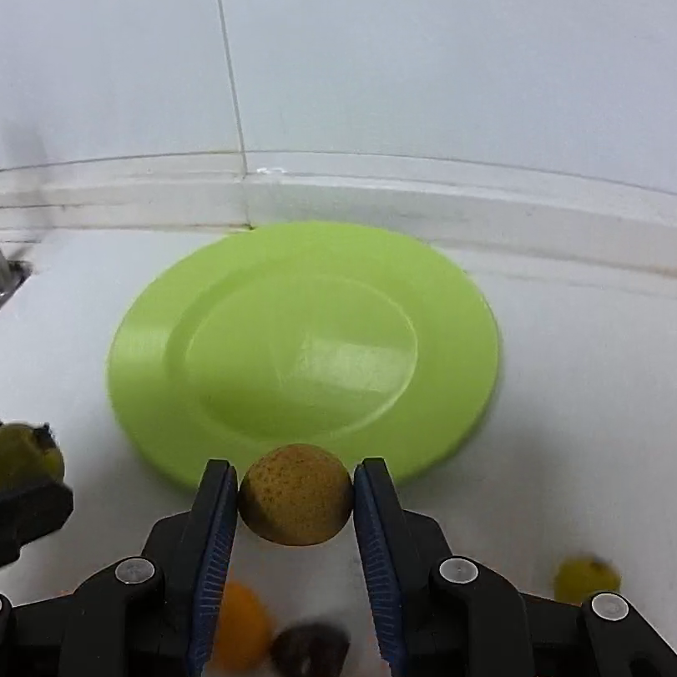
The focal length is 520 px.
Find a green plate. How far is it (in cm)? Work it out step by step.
Pixel: (350, 339)
Endpoints: (108, 360), (498, 346)
Size in pixels = sqrt((498 - 108)^2 + (360 - 346)^2) = 390 px
Physical size: about 21.8 cm
Distance from the camera = focal length * physical size / size in pixels = 520 * 21.8 / 390 = 29.1 cm
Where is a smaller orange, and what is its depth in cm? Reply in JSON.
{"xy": [243, 637], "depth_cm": 16.3}
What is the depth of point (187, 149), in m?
0.385
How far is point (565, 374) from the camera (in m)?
0.267
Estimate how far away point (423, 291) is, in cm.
30.9
